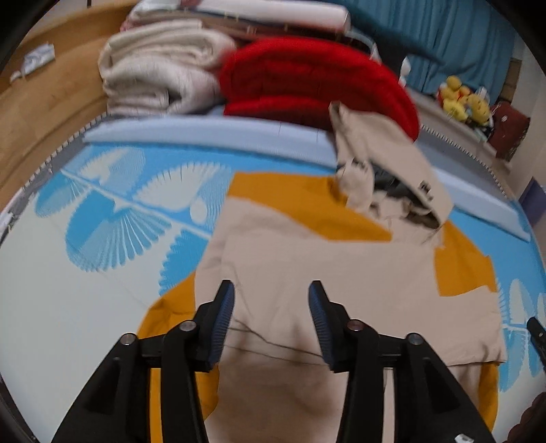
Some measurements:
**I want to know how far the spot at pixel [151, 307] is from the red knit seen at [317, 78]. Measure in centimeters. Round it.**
55 centimeters

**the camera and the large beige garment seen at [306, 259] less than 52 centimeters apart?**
yes

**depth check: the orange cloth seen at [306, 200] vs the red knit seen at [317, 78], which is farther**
the red knit

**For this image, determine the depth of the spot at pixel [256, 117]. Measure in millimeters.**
515 millimeters

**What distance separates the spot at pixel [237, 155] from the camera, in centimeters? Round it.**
43 centimeters

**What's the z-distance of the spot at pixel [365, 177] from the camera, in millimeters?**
325 millimeters

